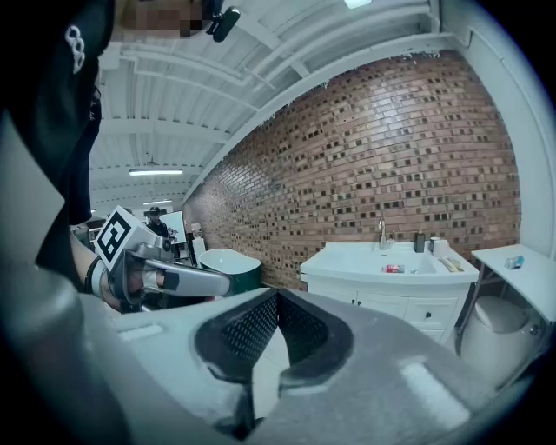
Input: Point to a cabinet. (Use null if it's out of view.)
Output: (392, 304)
